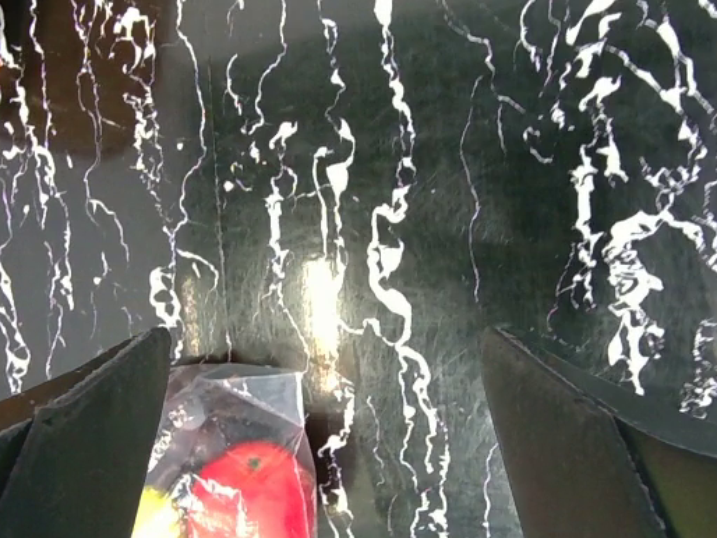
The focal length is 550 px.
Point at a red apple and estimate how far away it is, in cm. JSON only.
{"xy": [251, 515], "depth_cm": 32.1}
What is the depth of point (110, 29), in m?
0.40
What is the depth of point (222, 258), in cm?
38.5
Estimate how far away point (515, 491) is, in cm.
12.5
